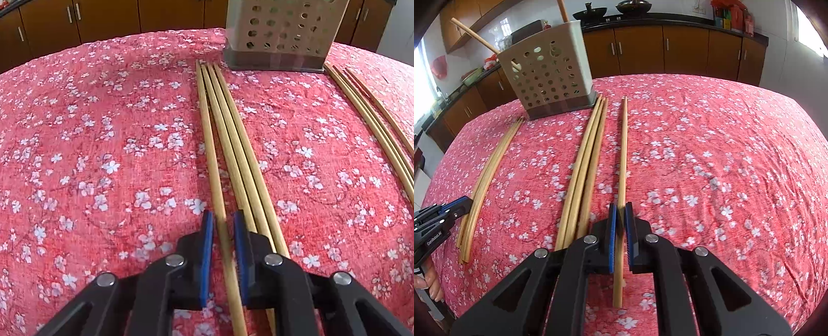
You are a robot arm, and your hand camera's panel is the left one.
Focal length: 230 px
Please compute the straight-line distance between the beige perforated utensil holder seen at (288,23) and the red floral cloth seen at (78,162). [mm] 236 millimetres.
Please compute the straight-line distance between the spot at pixel (344,211) and the spot at pixel (312,108). [mm] 109 millimetres.
Please compute the straight-line distance between the spot at pixel (244,185) and the spot at pixel (120,126). [mm] 111 millimetres.
